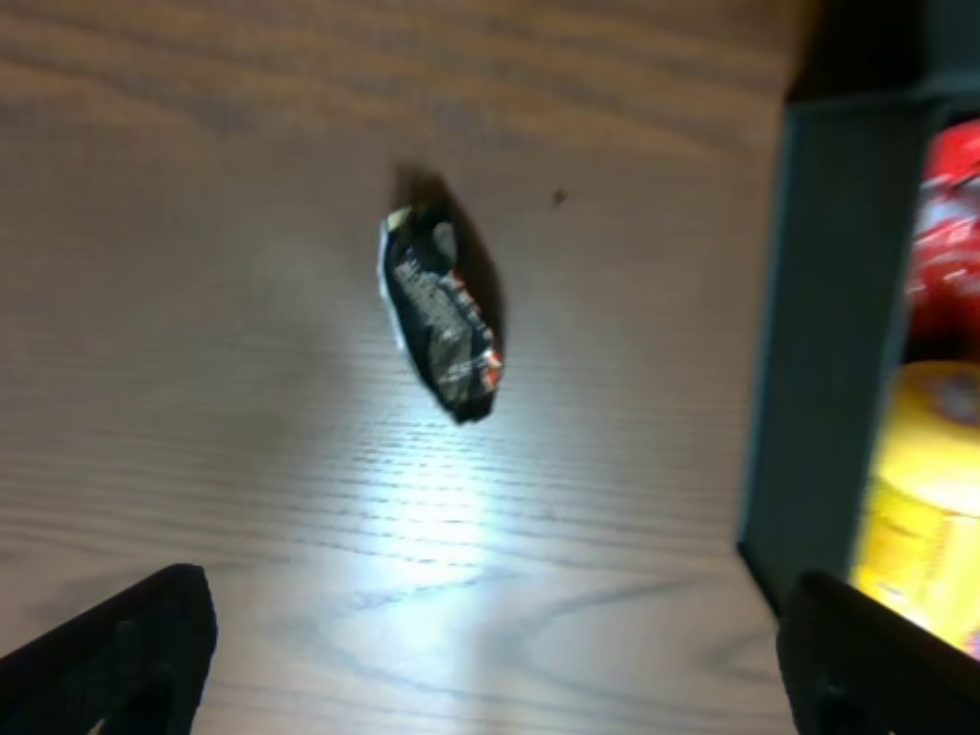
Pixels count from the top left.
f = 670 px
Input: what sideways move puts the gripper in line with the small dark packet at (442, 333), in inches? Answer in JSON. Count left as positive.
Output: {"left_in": 0.7}
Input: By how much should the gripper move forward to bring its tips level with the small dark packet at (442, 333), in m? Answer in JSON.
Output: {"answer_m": 0.144}
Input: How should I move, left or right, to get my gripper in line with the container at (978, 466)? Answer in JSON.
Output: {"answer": "right"}
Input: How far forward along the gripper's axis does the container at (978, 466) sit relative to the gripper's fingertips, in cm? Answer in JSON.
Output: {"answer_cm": 7.3}
